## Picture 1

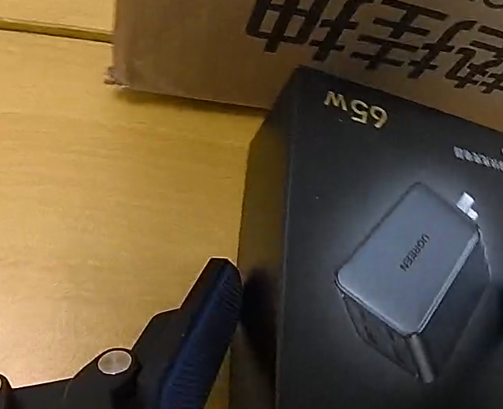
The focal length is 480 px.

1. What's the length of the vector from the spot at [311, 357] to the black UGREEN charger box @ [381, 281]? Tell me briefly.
My estimate is 0.9 in.
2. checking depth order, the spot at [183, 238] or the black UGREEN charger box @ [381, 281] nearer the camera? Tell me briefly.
Closer: the black UGREEN charger box @ [381, 281]
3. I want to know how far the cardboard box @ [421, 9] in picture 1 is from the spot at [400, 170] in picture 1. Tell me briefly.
Around 1.7 in.
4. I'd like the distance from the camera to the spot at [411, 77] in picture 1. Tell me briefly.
5.6 in, roughly.
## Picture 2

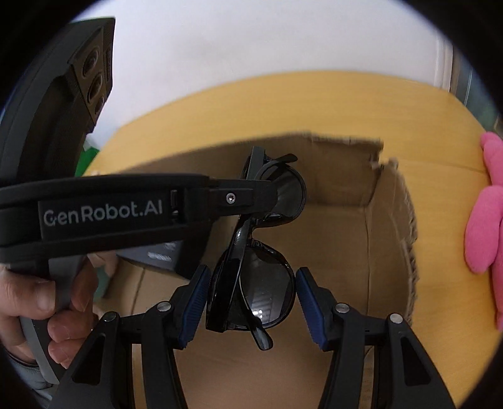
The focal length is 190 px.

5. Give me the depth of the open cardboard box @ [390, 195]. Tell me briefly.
Its depth is about 4.9 in.
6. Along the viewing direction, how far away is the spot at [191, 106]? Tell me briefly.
It's roughly 19.0 in from the lens.
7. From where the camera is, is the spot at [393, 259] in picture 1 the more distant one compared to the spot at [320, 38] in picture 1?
no
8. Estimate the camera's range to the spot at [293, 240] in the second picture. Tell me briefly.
Around 7.6 in.
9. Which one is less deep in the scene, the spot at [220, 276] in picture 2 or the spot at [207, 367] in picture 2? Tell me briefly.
The spot at [220, 276] in picture 2 is in front.
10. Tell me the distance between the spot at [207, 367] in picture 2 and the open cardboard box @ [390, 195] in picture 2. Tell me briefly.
Close to 9.0 in.
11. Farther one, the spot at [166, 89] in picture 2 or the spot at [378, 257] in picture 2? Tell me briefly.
the spot at [166, 89] in picture 2
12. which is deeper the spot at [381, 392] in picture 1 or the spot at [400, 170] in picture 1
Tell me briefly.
The spot at [400, 170] in picture 1 is further away.
